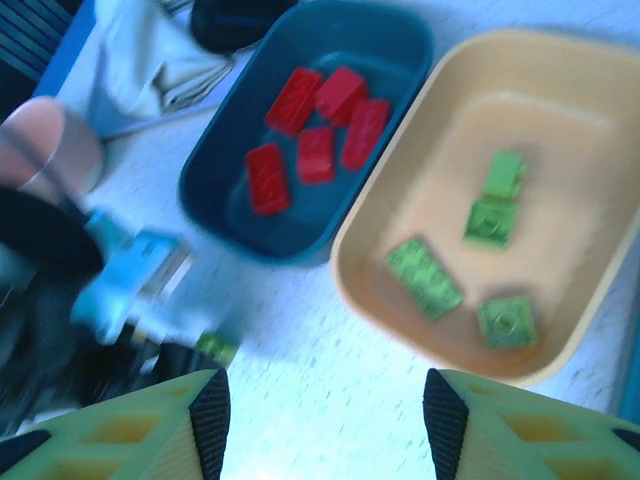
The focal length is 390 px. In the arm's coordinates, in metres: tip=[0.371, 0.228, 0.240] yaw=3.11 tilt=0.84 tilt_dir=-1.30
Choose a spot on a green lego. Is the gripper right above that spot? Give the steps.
Green lego: pixel (412, 262)
Going straight down, the gripper lands at: (423, 381)
Offset right in the image ≈ 0.001 m
Offset up in the image ≈ 0.091 m
Image right, in the arm's axes = (cos(yaw), sin(yaw)) = (cos(3.11), sin(3.11)) = (-1.000, 0.032)
Image up, in the arm's axes = (-sin(yaw), cos(yaw)) = (-0.032, -1.000)
Move = offset right × image right + offset up × image up = 0.001 × (-1.000, 0.032) + 0.091 × (-0.032, -1.000) = (-0.004, -0.091) m
Goal = tip + move = (0.371, 0.228) + (-0.004, -0.091) = (0.367, 0.137) m
Length of the move = √((-0.004)² + (-0.091)²) = 0.091 m
Lined up (within 0.02 m)? 0.091 ≥ 0.02, so no
